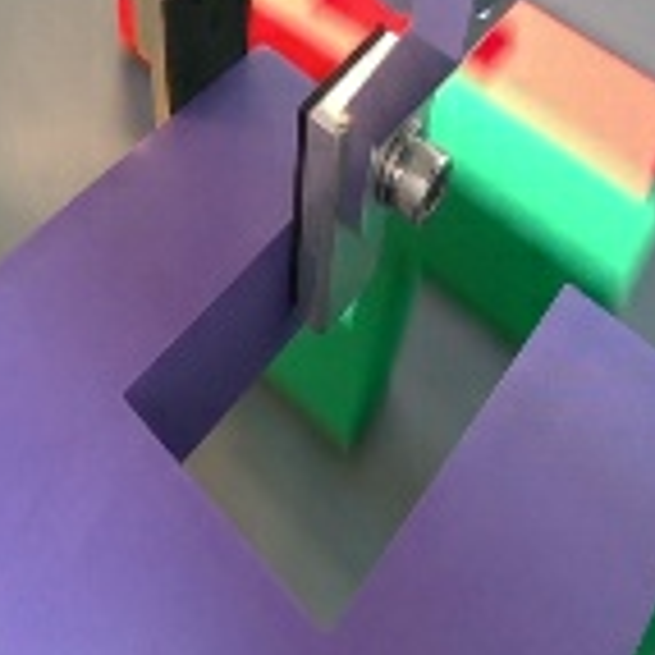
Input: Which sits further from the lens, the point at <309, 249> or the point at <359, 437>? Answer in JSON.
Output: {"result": "point at <359, 437>"}
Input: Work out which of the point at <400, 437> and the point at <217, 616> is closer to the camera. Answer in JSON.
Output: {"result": "point at <217, 616>"}
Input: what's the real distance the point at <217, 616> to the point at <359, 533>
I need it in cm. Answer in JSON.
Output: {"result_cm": 14.5}
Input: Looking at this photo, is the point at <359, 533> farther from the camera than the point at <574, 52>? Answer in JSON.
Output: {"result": false}
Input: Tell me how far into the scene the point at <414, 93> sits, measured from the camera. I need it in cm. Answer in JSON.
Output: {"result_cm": 13.0}
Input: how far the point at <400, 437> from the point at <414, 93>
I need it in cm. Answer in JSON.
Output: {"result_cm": 14.5}
